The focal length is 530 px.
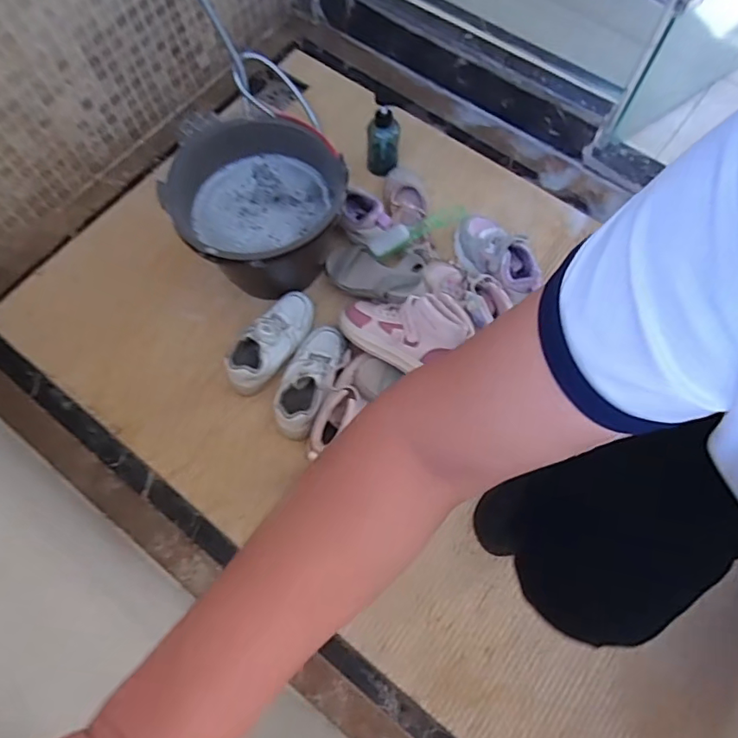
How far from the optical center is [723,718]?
2.455 feet

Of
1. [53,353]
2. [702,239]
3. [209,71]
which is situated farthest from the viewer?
[209,71]

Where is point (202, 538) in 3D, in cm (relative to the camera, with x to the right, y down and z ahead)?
(-26.9, 27.5, 86.4)

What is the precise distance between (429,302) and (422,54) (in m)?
0.67

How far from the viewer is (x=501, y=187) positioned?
42.09 inches

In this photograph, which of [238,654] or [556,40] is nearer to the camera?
[238,654]

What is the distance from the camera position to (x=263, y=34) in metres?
1.26

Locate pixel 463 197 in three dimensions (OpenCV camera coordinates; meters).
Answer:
(0.188, -0.340, 1.058)

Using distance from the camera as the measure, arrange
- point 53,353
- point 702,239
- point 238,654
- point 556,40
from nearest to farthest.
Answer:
1. point 702,239
2. point 238,654
3. point 53,353
4. point 556,40

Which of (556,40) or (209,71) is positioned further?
(556,40)

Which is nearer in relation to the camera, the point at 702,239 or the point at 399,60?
the point at 702,239

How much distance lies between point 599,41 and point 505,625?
1.34m

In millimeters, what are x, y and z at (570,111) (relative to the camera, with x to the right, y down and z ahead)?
(390, -496, 1031)

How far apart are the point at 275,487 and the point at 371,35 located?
3.399ft

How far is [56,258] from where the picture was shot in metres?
1.02

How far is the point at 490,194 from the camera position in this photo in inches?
41.95

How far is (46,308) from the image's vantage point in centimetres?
98.2

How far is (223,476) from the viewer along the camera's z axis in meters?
0.88

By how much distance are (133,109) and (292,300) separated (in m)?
0.56

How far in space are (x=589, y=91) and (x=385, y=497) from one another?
100.8 centimetres

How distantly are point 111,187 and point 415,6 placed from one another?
751 mm

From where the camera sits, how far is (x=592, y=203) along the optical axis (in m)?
1.07

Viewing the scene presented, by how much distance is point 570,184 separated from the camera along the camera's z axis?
1.09 m
